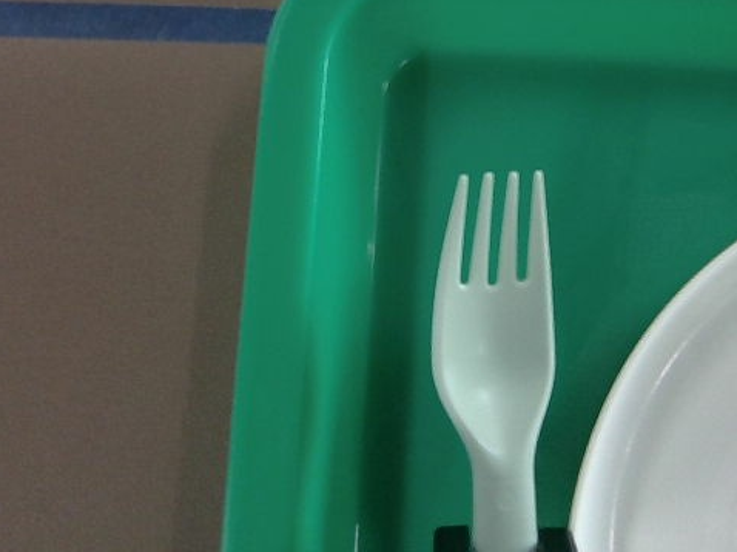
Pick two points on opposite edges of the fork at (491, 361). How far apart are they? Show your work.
Physical size ≈ 2.4 cm
Endpoints: (432, 361), (554, 361)
Size in pixels = 554 − 432 = 122 px
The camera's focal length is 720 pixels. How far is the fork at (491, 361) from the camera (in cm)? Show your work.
Distance from the camera = focal length × physical size / size in pixels = 720 × 2.4 / 122 = 14.2 cm
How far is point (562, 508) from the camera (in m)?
0.173
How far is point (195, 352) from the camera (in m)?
0.181
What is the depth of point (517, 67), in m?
0.185
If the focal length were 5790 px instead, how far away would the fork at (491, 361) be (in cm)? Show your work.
Distance from the camera = focal length × physical size / size in pixels = 5790 × 2.4 / 122 = 113.9 cm
